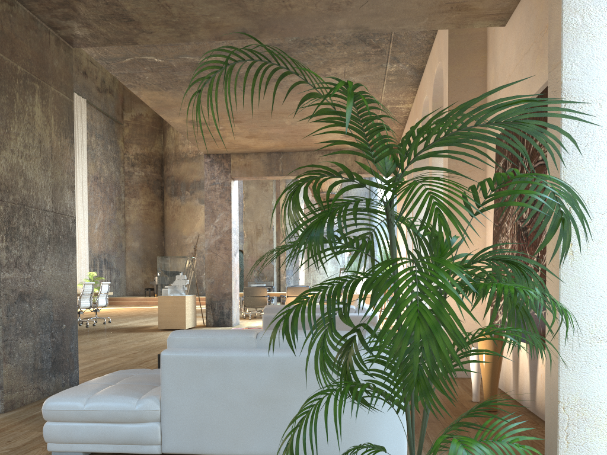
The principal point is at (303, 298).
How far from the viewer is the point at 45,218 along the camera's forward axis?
14.9 feet

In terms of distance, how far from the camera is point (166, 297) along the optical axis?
1083 cm

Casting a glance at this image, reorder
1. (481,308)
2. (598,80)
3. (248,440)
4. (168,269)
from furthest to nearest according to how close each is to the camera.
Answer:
(168,269)
(481,308)
(248,440)
(598,80)

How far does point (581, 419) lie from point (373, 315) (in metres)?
1.64

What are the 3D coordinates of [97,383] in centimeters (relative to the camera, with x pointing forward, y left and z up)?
(330, 131, -54)

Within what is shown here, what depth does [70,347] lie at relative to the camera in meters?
4.95

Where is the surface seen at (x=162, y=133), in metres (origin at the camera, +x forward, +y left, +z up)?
(27.19, 7.38, 8.58)

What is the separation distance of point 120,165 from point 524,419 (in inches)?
992

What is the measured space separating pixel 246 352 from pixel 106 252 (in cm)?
2296

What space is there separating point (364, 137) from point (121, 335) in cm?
919

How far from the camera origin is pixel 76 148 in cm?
2098

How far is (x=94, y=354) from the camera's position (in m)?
7.28

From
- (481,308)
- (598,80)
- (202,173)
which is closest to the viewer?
(598,80)

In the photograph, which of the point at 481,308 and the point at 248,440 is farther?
the point at 481,308

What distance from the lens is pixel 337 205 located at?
6.07ft

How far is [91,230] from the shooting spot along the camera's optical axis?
22.6 m

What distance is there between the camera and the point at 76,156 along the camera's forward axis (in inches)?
827

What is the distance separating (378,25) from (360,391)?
4.04m

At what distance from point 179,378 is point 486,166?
392 centimetres

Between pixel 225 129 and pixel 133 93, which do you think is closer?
pixel 225 129

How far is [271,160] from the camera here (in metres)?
11.5

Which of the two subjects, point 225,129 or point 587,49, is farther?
point 225,129

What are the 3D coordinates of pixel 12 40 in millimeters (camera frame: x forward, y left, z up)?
(4120, 2304, 2036)
